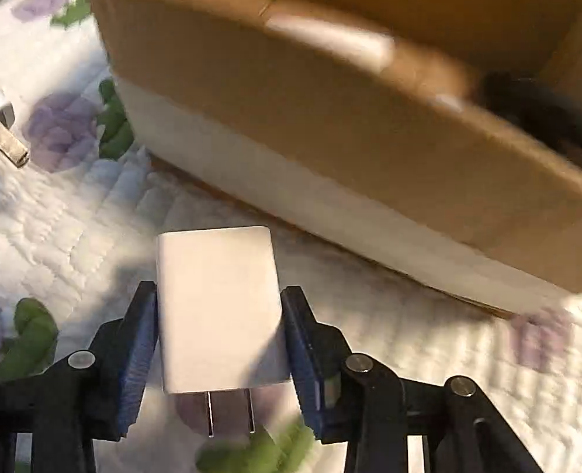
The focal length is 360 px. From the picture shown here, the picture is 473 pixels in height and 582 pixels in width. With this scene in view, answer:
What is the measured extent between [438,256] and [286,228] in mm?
71

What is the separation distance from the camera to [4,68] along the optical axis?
0.14m

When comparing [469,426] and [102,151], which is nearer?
[469,426]

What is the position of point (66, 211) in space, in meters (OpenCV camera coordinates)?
(-0.101, -0.010, 0.141)

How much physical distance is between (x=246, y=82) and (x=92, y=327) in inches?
4.52

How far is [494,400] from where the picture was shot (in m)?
0.14

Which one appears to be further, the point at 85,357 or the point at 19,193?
the point at 19,193

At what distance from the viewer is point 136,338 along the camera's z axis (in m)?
0.08

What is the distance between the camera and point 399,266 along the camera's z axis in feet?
0.44

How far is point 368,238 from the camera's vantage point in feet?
0.40

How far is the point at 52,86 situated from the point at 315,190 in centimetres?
15.3

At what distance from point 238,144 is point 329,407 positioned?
0.08 m

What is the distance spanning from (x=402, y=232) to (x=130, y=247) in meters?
0.11

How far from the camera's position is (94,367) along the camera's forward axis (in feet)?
0.22

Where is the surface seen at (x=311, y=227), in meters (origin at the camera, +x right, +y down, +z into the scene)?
(0.008, -0.003, 0.132)

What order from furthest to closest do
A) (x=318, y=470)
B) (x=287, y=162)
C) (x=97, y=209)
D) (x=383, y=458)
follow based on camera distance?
(x=97, y=209) > (x=318, y=470) > (x=287, y=162) > (x=383, y=458)

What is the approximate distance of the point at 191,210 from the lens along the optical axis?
0.16 metres

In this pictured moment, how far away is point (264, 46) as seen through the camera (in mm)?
69

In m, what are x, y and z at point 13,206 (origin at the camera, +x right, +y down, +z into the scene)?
(-0.128, -0.011, 0.131)

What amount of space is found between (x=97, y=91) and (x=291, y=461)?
0.20 meters

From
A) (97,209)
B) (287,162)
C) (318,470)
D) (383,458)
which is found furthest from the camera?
(97,209)

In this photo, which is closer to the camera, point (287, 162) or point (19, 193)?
point (287, 162)

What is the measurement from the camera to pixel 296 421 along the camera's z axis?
0.430ft
